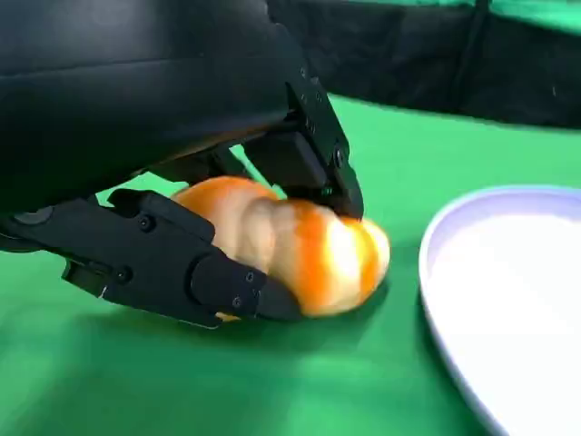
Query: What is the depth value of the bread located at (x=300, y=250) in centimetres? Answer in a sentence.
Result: From the viewpoint of this photo, the bread located at (x=300, y=250) is 12.7 centimeters away.
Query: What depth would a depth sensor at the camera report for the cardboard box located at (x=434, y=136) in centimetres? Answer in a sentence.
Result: I can't tell, because I don't see any cardboard box.
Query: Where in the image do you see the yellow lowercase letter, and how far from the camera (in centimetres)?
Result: There isn't a yellow lowercase letter in this view.
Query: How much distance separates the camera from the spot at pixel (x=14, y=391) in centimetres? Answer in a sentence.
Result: The camera is separated from the spot at pixel (x=14, y=391) by 12.1 centimeters.
